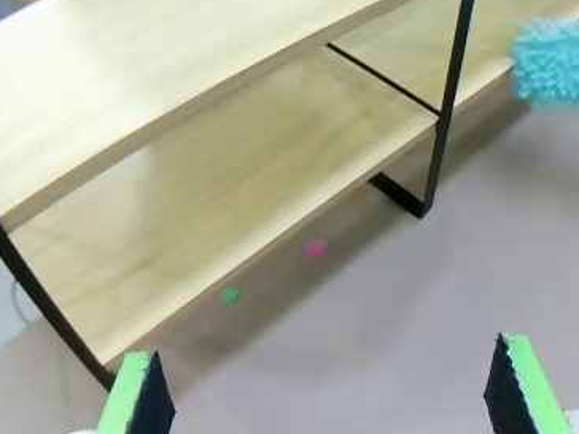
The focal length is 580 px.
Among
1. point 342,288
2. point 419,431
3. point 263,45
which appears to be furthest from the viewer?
point 342,288

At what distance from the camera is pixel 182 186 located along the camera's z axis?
52.4 cm

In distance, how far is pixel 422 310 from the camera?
61.1cm

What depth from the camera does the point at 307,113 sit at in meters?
0.575

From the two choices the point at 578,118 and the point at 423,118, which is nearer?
the point at 423,118

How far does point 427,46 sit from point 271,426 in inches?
17.84

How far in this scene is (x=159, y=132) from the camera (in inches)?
12.64

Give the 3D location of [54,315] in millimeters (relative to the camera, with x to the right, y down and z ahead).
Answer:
(-147, 61, 337)

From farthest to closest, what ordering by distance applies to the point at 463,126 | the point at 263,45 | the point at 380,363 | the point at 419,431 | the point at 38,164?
the point at 463,126 > the point at 380,363 > the point at 419,431 > the point at 263,45 > the point at 38,164

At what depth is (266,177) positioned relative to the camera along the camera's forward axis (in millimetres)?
523

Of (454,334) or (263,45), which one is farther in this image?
(454,334)

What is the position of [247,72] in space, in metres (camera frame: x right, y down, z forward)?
(-0.026, -0.087, 0.339)

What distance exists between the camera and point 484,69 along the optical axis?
2.001 ft

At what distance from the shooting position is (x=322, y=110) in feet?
1.892

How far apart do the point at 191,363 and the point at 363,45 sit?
404 mm

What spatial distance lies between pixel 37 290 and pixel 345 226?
43.0 cm

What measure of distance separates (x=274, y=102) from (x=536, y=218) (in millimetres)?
358

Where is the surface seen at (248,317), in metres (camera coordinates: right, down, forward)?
(-0.045, 0.109, 0.619)

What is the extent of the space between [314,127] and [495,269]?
0.891ft

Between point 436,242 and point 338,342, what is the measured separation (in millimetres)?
175

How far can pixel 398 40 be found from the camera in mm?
648

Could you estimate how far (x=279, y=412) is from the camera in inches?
21.66

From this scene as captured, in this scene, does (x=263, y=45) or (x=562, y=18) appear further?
(x=562, y=18)
